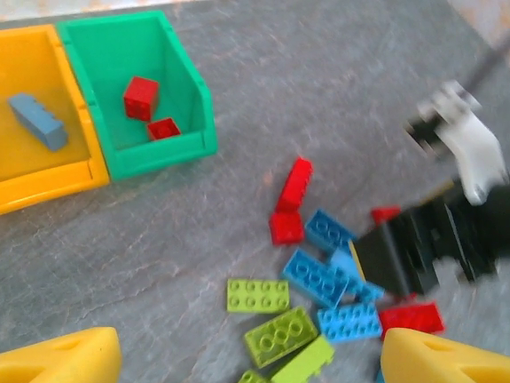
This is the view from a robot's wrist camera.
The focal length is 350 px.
Which direction, right or left, would a robot push the lime green studded plastic brick at (290,331) to get it to the small blue lego at (30,113)? left
width of the lime green studded plastic brick at (290,331) more than 2 cm? yes
Would the gripper, opening to 4.1 cm, be wide enough for the small blue lego at (30,113)? yes
Determine whether the lime green studded plastic brick at (290,331) is down or up from the small blue lego at (30,113) in the image. down
